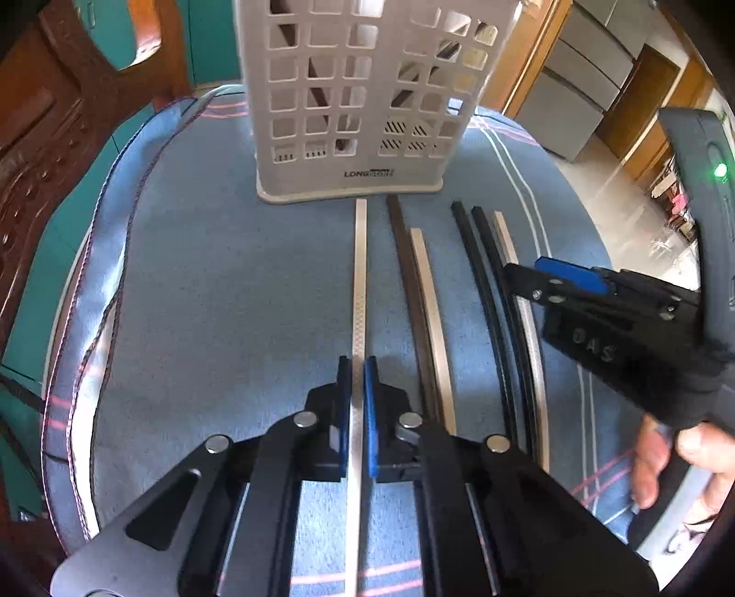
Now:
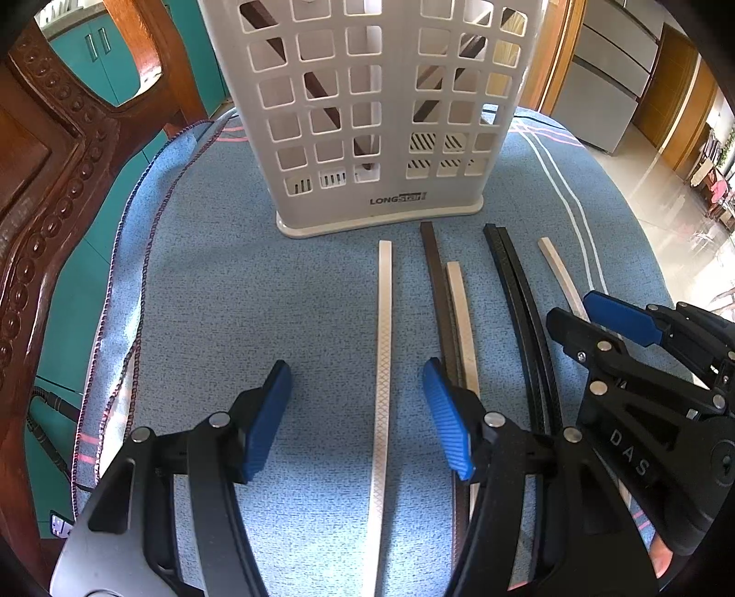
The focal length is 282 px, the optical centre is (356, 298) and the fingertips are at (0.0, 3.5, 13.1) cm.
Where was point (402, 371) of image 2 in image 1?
[374, 318]
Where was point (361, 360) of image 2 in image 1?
[336, 309]
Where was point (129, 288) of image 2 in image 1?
[109, 247]
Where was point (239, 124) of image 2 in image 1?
[222, 102]
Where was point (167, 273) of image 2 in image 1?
[151, 230]
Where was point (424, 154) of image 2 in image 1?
[397, 136]
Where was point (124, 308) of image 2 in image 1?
[102, 266]
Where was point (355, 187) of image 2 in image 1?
[333, 159]
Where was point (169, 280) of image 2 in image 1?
[152, 237]
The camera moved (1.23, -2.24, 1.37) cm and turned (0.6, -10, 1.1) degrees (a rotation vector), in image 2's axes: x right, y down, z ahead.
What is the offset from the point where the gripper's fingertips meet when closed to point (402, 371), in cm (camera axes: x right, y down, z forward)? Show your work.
Same point in image 1: (374, 318)
Lens distortion: small
Without the rotation = (374, 318) rotated by (-0.6, 10, -1.1) degrees = (425, 321)
Shift in y = 321 - 371 = -50 px
Pixels from centre = 321 - 298 = 23 px
Depth = (focal length * move down - pixels from centre * move ahead) / shift = (282 * (-2.24) - 23 * 1.37) / (-50) = (-631.68 - 31.51) / (-50) = -663.19 / (-50) = 13.3 cm
Right of the camera = (x - centre x) * depth / focal length = (402 - 356) * 13.3 / 282 = 2.2 cm
Down from the camera = (y - centre y) * depth / focal length = (371 - 298) * 13.3 / 282 = 3.4 cm
From the fingertips = (right, down, depth) - fingertips = (2.2, 3.4, 13.3) - (0.0, 3.5, 13.1) = (2.2, -0.1, 0.2) cm
Between the fingers? maybe
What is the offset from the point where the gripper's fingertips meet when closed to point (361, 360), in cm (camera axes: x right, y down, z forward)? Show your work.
Same point in image 1: (336, 309)
Lens distortion: small
Without the rotation = (336, 309) rotated by (-0.6, 10, -1.1) degrees = (386, 312)
Shift in y = 312 - 360 = -48 px
Pixels from centre = 312 - 298 = 14 px
Depth = (focal length * move down - pixels from centre * move ahead) / shift = (282 * (-2.24) - 14 * 1.37) / (-48) = (-631.68 - 19.18) / (-48) = -650.86 / (-48) = 13.6 cm
Right of the camera = (x - centre x) * depth / focal length = (361 - 356) * 13.6 / 282 = 0.2 cm
Down from the camera = (y - centre y) * depth / focal length = (360 - 298) * 13.6 / 282 = 3.0 cm
From the fingertips = (right, down, depth) - fingertips = (0.2, 3.0, 13.6) - (0.0, 3.5, 13.1) = (0.2, -0.5, 0.5) cm
Between the fingers? maybe
